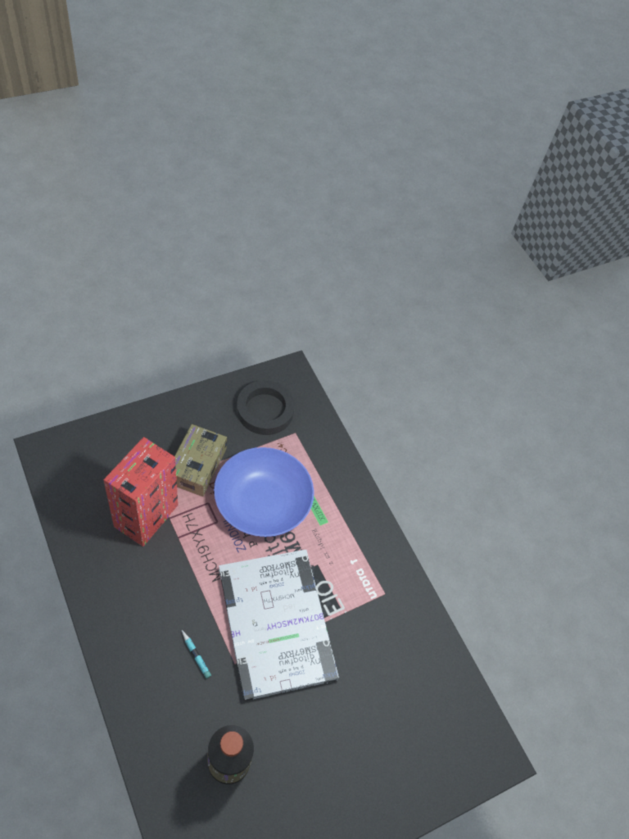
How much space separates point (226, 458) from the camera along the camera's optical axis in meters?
1.497

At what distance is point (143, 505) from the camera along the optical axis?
128.0cm

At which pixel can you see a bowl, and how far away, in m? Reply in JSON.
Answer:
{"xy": [264, 492], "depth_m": 1.463}

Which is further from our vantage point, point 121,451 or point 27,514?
point 27,514

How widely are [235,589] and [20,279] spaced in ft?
5.031

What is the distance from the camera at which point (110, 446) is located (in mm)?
1483

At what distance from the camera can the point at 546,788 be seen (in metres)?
1.854

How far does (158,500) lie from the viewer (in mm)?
1326

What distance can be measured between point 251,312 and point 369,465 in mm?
629

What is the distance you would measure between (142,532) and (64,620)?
73.0 centimetres

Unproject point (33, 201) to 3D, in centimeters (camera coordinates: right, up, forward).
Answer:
(-91.9, 71.2, 264.6)

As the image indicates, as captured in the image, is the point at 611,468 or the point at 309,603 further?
the point at 611,468

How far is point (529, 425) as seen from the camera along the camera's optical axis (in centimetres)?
239.4

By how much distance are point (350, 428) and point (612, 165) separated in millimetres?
1061

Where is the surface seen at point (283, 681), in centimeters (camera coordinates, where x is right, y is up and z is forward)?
(-4.8, -41.3, 127.5)

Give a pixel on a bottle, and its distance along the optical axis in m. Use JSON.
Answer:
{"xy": [230, 754], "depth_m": 1.095}

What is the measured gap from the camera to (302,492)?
1.452 meters

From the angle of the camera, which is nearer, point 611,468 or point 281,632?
point 281,632

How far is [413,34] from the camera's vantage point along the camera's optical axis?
3407mm
